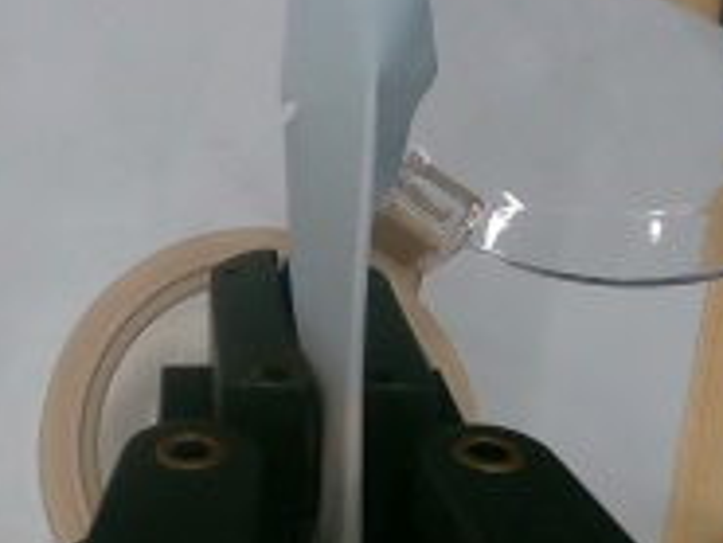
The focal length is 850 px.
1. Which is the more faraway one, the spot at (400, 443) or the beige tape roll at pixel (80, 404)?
The farther one is the beige tape roll at pixel (80, 404).
